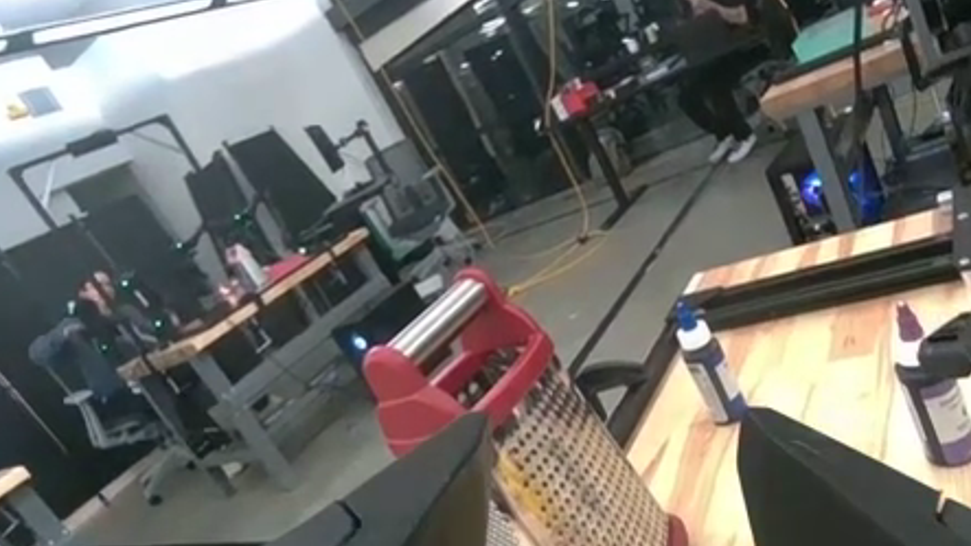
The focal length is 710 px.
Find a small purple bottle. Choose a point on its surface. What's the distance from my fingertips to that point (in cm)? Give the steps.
Where the fingertips would meet: at (625, 440), depth ≈ 11.0 cm
Small purple bottle: at (937, 437), depth ≈ 47.3 cm
Forward = object depth - fingertip depth = 47.3 - 11.0 = 36.3 cm
Right of the fingertips ≈ 24.3 cm
Down from the fingertips ≈ 6.2 cm
Distance = sqrt(forward^2 + right^2 + down^2) = sqrt(36.3^2 + 24.3^2 + 6.2^2) = 44.1 cm
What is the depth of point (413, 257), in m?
4.851
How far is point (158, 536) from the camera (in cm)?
375.7
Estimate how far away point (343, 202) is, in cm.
463.6
